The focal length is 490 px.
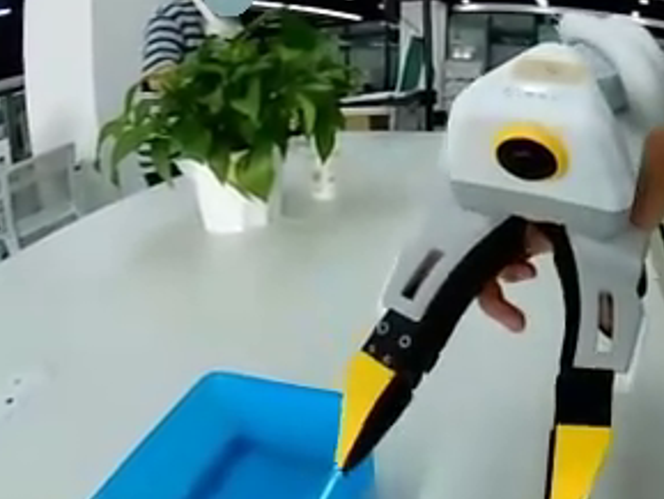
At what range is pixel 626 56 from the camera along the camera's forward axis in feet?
0.470

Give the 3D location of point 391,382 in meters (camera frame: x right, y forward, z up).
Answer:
(0.024, 0.189, -0.054)

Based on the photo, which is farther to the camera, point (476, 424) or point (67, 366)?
point (67, 366)

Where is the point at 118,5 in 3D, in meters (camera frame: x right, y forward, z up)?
(-1.530, 2.779, 1.689)

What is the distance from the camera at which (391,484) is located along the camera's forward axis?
0.858 ft

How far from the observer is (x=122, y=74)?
9.641 ft

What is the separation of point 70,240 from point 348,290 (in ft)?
2.333

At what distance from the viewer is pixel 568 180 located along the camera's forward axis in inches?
6.25

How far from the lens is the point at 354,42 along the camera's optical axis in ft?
19.415

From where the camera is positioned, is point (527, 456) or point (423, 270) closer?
point (423, 270)

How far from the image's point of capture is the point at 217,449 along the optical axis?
11.59 inches

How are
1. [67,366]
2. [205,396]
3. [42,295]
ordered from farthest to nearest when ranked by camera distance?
1. [42,295]
2. [67,366]
3. [205,396]

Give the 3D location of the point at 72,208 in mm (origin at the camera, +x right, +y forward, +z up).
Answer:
(-1435, 2395, 293)

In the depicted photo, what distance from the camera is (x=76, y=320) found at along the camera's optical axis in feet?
1.782

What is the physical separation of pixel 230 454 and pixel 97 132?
10.183 feet

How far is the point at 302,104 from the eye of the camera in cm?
66.7

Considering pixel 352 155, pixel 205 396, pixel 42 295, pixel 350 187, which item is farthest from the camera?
pixel 352 155

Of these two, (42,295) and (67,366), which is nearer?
(67,366)

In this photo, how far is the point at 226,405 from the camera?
0.990 ft

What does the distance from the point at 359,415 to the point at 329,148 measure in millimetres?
614

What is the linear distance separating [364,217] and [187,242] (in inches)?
11.25

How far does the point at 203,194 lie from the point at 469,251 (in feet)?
2.089

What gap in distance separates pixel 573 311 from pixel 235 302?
16.17 inches
